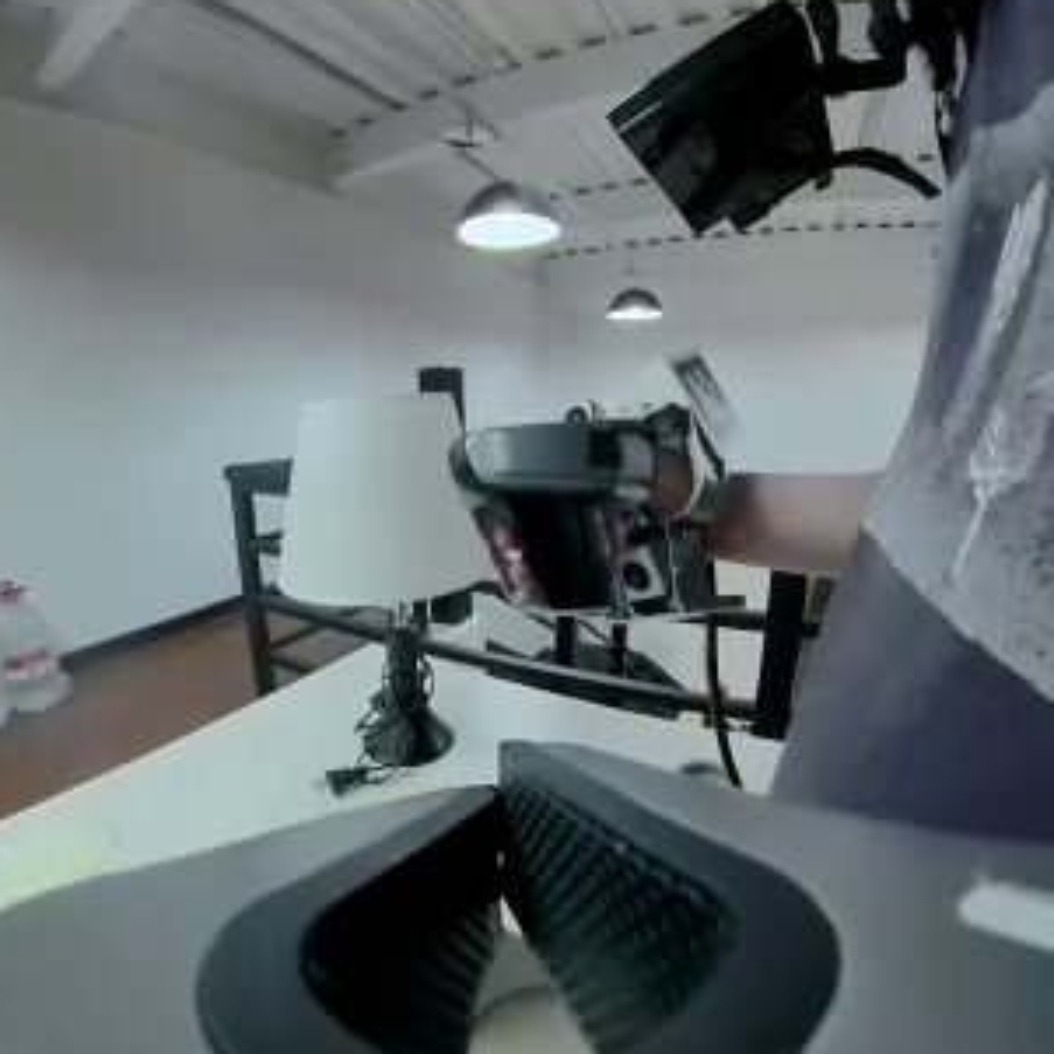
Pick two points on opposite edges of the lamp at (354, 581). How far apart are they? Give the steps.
Physical size ~ 16.8 cm
Endpoints: (281, 581), (474, 581)
Apparent size = 474 - 281 = 193 px
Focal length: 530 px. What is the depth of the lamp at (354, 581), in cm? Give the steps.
Depth = focal length * physical size / apparent size = 530 * 16.8 / 193 = 46.1 cm
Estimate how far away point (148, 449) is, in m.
2.42
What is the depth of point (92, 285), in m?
2.09
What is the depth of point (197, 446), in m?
2.65
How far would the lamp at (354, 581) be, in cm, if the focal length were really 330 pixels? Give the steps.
Depth = focal length * physical size / apparent size = 330 * 16.8 / 193 = 28.7 cm
